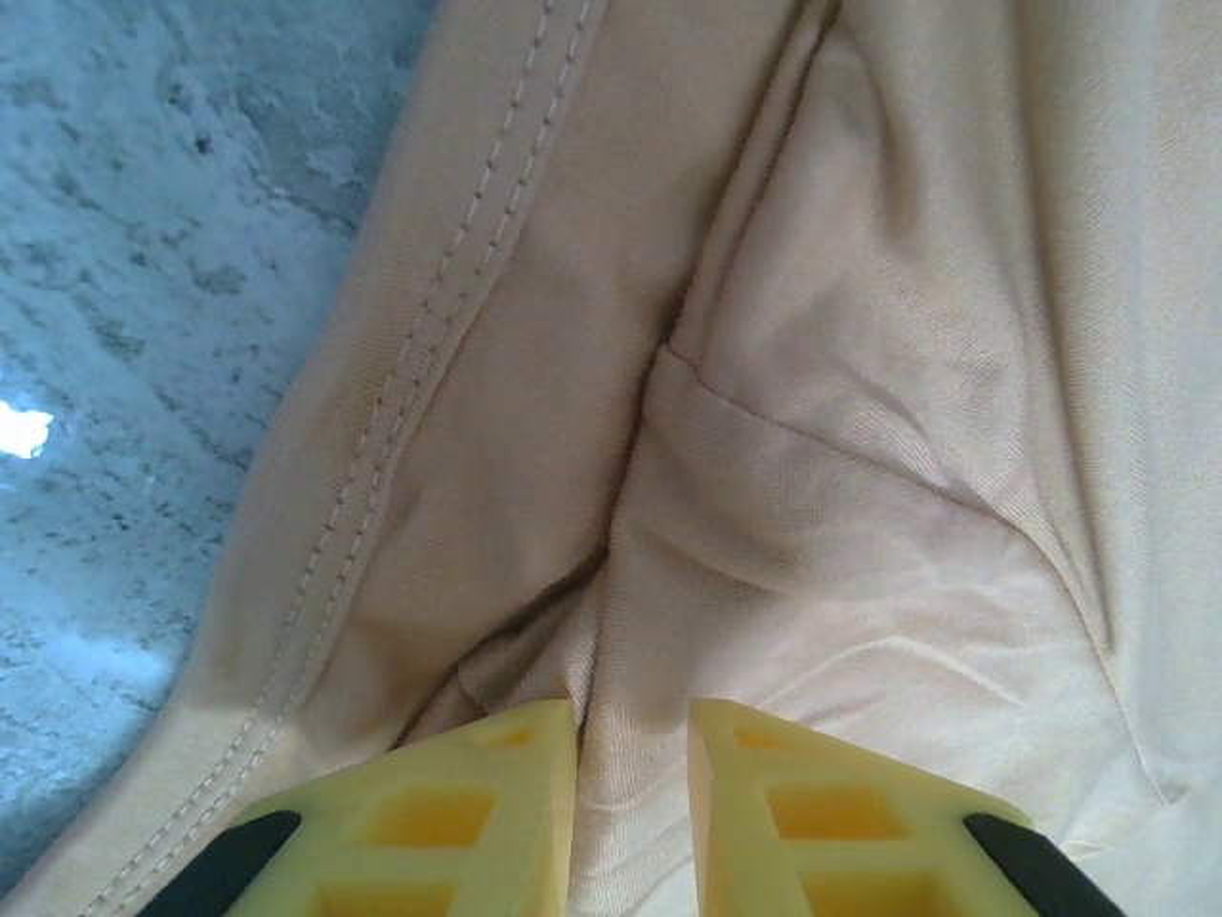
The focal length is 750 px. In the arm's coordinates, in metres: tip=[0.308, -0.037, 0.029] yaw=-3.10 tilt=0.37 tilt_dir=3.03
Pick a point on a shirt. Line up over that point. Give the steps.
Shirt: pixel (860, 383)
Going straight down, the gripper lands at: (622, 725)
Offset right in the picture ≈ 0.036 m
Offset up in the picture ≈ 0.039 m
Picture right, in the arm's axes = (cos(yaw), sin(yaw)) = (cos(-3.10), sin(-3.10)) = (-0.999, -0.042)
Picture up, in the arm's axes = (-sin(yaw), cos(yaw)) = (0.042, -0.999)
Move = offset right × picture right + offset up × picture up = 0.036 × (-0.999, -0.042) + 0.039 × (0.042, -0.999) = (-0.034, -0.040) m
Goal = tip + move = (0.308, -0.037) + (-0.034, -0.040) = (0.274, -0.077) m
Distance to move = √((-0.034)² + (-0.040)²) = 0.052 m
Lined up already (within 0.02 m)? 0.052 ≥ 0.02, so no
